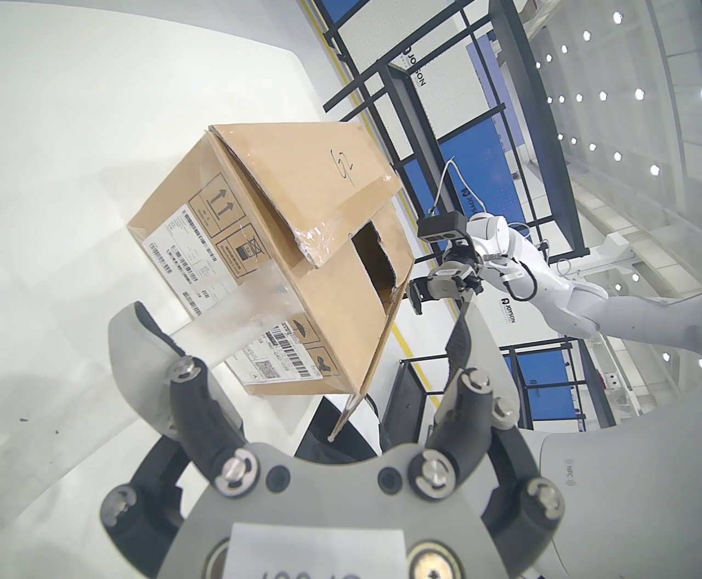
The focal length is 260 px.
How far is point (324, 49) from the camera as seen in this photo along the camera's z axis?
2.333 m

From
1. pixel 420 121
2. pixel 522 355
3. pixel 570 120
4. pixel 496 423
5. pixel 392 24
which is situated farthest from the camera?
pixel 570 120

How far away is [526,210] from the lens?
2.623 m

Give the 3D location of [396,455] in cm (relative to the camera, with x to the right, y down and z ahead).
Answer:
(1.5, 3.9, 6.2)

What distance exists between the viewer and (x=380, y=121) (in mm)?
2751

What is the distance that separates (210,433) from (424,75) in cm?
317.8

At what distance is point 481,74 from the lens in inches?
84.83

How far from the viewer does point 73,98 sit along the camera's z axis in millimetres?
234

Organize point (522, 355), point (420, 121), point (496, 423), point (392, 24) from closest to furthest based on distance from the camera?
point (496, 423)
point (420, 121)
point (392, 24)
point (522, 355)

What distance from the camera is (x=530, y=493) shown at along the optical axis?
2.49 inches

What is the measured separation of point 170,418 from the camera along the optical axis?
0.081 metres

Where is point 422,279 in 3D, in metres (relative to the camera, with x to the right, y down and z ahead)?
(0.151, -0.025, 0.456)

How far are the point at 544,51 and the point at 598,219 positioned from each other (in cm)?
300.1

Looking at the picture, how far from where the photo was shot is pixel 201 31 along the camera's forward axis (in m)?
0.388

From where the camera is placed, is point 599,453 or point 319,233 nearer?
point 319,233

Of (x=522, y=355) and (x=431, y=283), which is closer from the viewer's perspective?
(x=431, y=283)

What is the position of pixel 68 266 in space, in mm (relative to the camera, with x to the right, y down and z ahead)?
(-228, -24, 210)

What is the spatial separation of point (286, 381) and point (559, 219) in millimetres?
1115

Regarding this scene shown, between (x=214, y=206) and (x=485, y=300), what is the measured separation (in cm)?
351.7

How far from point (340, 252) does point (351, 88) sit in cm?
81.4

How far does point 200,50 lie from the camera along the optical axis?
1.247 ft

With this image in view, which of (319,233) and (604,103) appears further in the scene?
(604,103)

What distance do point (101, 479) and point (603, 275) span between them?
243.76 inches
